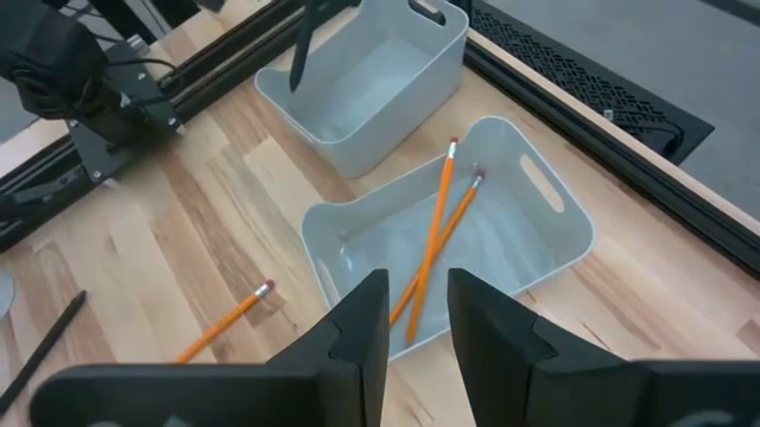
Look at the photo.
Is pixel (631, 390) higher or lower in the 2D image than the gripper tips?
lower
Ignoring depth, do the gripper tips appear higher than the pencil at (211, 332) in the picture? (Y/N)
Y
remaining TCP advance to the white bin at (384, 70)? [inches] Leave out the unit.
16
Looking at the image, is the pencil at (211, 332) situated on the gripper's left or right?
left
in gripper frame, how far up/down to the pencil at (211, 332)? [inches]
down 7
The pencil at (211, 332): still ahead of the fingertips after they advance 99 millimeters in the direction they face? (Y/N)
Y
